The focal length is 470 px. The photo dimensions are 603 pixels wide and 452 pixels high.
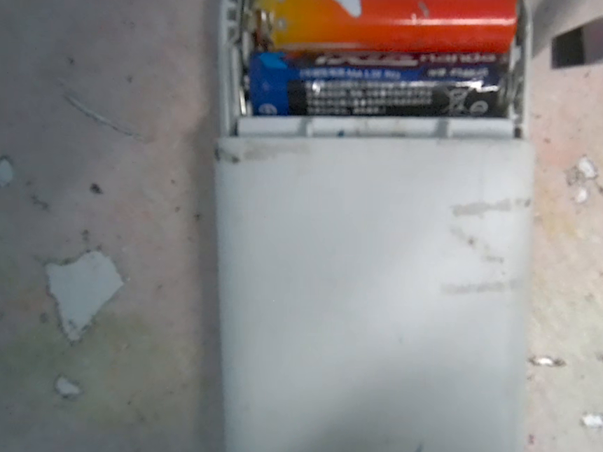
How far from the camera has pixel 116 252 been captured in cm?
9.8

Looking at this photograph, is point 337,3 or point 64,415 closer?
point 337,3

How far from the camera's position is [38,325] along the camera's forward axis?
100 millimetres

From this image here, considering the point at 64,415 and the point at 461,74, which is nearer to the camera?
the point at 461,74

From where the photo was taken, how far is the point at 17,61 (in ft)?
0.320

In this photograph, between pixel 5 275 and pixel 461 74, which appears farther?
pixel 5 275

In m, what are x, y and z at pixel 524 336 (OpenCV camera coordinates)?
(0.042, 0.019, 0.081)

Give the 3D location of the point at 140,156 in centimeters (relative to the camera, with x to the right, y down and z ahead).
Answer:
(-3.0, -1.2, 9.6)

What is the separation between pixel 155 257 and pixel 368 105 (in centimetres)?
4.9

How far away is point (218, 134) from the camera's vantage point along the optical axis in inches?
3.70

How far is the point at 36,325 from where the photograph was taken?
0.101m

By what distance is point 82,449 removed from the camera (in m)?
0.101

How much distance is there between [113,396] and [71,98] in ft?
0.179

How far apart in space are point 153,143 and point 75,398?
5.0 cm

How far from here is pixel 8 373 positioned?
4.01 inches

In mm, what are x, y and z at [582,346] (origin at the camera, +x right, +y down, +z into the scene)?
(58, 23, 88)

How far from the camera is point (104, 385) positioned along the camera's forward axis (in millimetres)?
100

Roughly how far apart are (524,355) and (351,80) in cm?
5.6

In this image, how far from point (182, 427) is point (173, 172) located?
4.8cm

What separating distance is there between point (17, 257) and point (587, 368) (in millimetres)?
115

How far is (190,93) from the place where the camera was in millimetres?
94
